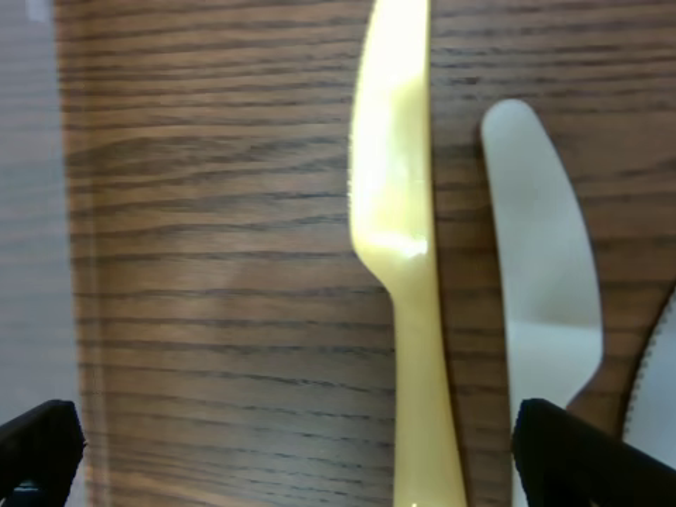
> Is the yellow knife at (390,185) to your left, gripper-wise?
no
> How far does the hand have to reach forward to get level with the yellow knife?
approximately 48 mm
